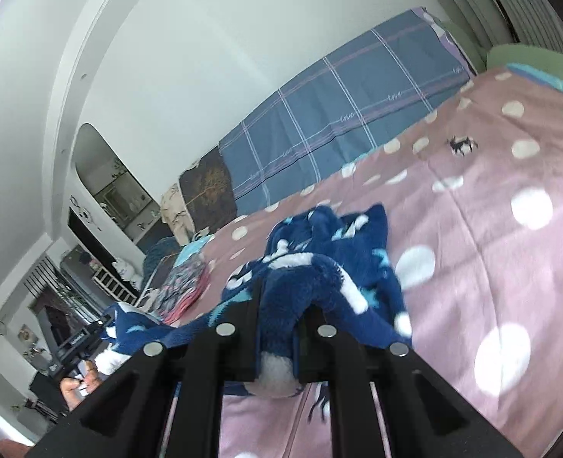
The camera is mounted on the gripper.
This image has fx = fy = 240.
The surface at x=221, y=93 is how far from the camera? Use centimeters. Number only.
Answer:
132.8
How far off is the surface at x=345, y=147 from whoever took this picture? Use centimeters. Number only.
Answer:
98.0
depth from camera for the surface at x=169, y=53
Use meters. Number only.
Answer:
1.212
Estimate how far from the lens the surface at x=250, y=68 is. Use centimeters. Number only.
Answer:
120.3
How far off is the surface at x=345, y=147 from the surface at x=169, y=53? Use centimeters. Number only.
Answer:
143.1
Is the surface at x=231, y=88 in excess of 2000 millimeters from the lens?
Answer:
no
